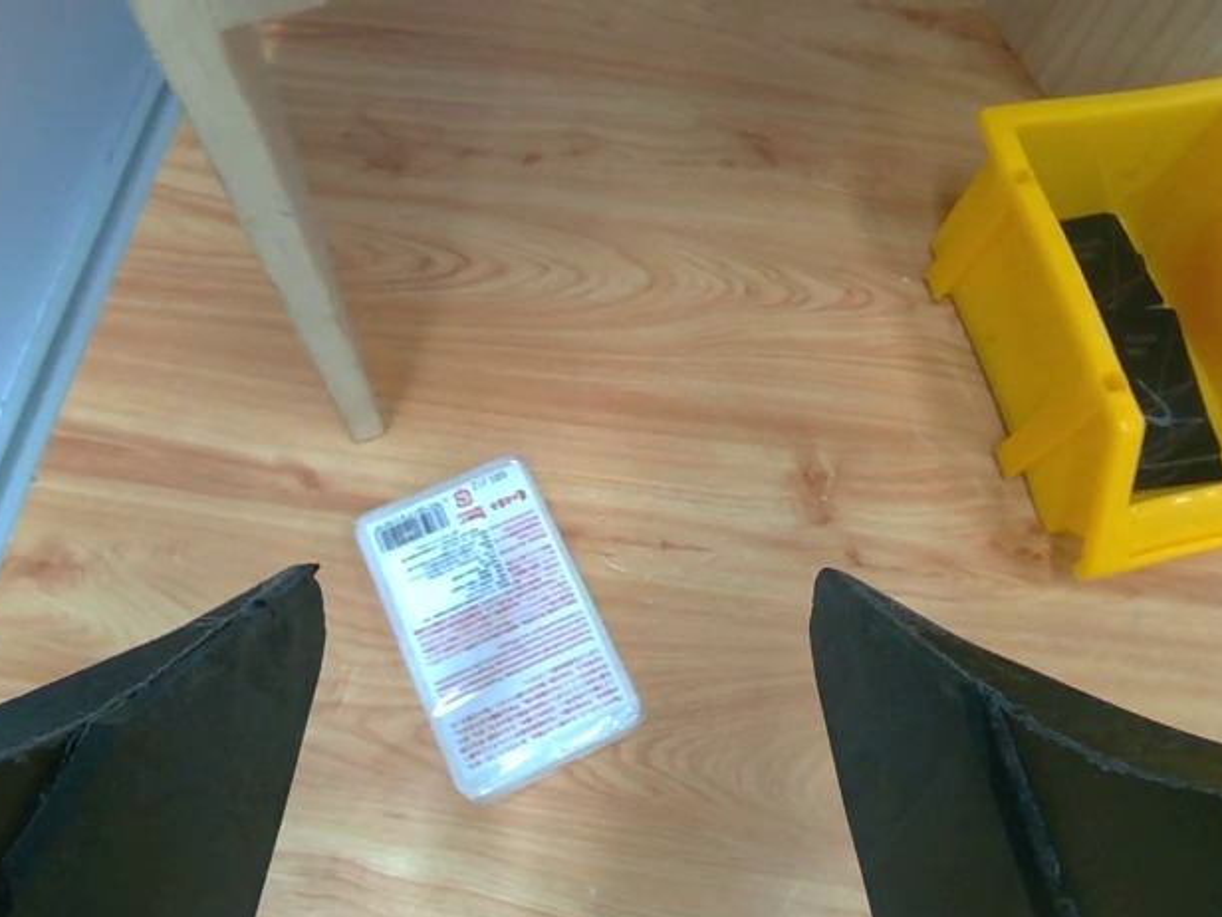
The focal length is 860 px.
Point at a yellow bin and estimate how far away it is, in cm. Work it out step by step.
Position in the image: (1179, 157)
Opposite edges: (1125, 94), (1213, 546)
Size in pixels = √((1213 − 1125)² + (546 − 94)²) = 460 px
Real size ≈ 18.1 cm
Distance from the camera = focal length × real size / size in pixels = 860 × 18.1 / 460 = 33.8 cm
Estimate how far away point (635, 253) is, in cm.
39.9
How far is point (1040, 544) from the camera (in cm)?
35.0
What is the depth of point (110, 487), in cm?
35.2
